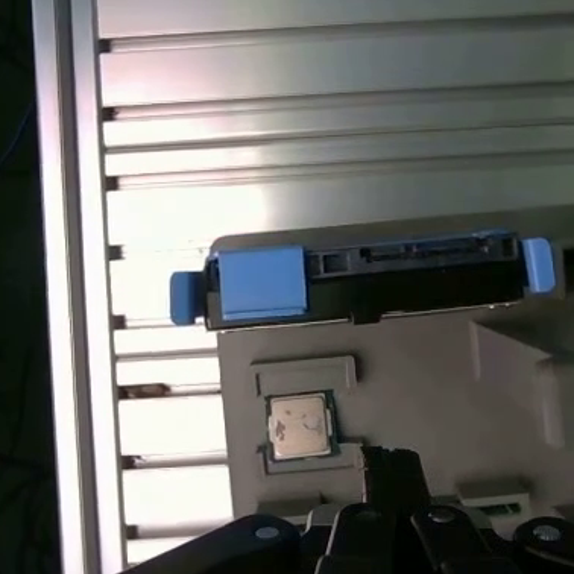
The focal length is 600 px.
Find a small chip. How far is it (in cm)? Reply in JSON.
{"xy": [301, 419], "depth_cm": 32.6}
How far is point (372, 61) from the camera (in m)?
0.347
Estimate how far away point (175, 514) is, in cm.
34.1
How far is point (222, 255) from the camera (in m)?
0.184
